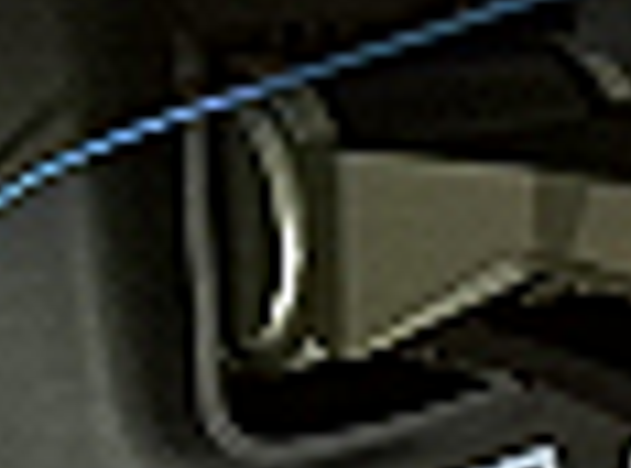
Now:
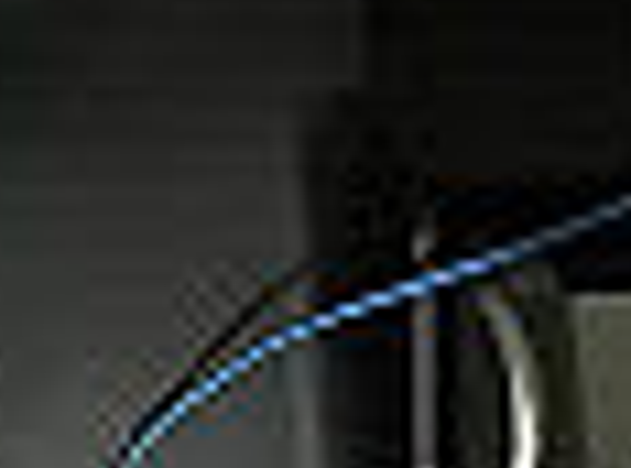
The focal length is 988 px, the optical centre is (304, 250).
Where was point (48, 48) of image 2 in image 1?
out of view
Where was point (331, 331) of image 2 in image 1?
[104, 158]
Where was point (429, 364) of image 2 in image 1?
[196, 184]
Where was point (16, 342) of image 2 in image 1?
out of view
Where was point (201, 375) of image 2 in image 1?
out of view
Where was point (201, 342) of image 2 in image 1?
out of view
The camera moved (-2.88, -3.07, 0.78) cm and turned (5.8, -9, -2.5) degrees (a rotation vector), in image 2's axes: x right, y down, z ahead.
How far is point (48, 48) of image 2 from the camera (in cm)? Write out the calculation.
In image 1: out of view, so can't triangulate
Depth by eye ≈ 37.9 cm
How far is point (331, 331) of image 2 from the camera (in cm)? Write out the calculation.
In image 1: (104, 158)
Lens distortion: small
Corrected for the turn = (104, 158) rotated by (-5.8, 9, 2.5) degrees = (264, 254)
Shift in y = 254 − 331 = -77 px
Pixels from centre = 254 − 250 = 4 px
Depth = (focal length × move down − pixels from centre × move ahead) / shift = (988 × (-3.07) − 4 × 0.78) / (-77) = (-3033.16 − 3.12) / (-77) = -3036.28 / (-77) = 39.4 cm
